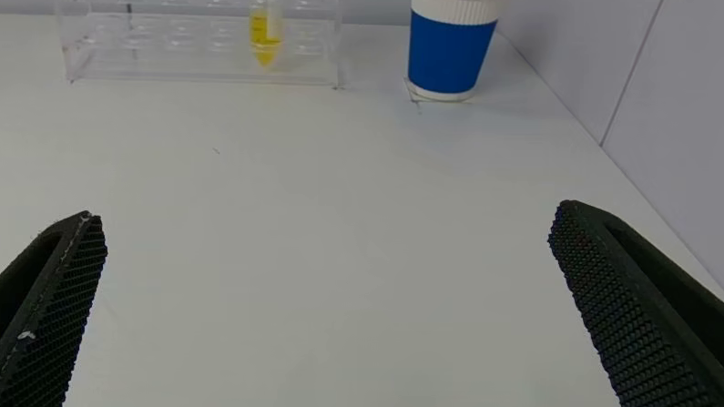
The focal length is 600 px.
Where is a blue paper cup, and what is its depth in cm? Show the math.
Position in the image: (453, 15)
Edge pixels: (409, 32), (490, 36)
Apparent size = √((490 − 409)² + (36 − 32)²) = 81 px
Actual size ≈ 6.4 cm
Depth = focal length × actual size / apparent size = 600 × 6.4 / 81 = 47.4 cm
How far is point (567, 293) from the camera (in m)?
0.320
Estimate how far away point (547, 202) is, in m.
0.391
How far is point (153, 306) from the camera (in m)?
0.302
